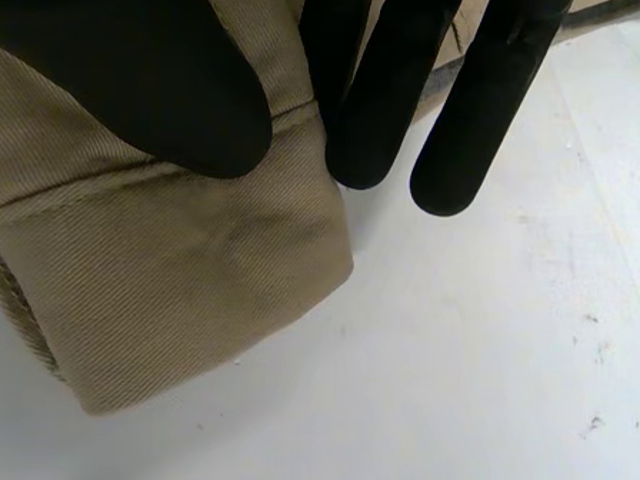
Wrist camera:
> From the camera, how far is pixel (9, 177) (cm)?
8.7 centimeters
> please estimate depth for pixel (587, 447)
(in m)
0.195 meters
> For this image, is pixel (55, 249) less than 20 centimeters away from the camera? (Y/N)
Y
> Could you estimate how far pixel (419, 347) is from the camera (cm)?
16.3 centimeters
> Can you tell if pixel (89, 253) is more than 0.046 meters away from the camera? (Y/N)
Y
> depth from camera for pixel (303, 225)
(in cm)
11.5 centimeters
